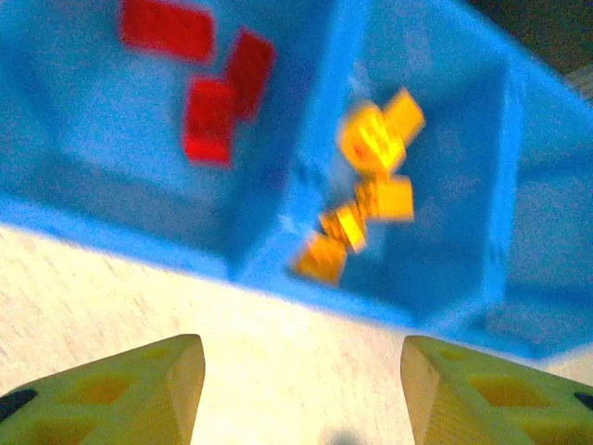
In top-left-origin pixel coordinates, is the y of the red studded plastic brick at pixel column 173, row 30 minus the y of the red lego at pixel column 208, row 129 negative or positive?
Negative.
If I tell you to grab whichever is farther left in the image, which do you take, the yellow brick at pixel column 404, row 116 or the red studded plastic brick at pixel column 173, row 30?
The red studded plastic brick.
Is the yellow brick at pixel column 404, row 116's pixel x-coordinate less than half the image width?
No.
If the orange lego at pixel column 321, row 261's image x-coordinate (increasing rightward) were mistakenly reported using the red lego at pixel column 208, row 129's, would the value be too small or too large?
Too small.
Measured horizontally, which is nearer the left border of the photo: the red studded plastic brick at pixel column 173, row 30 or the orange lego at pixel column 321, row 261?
The red studded plastic brick.
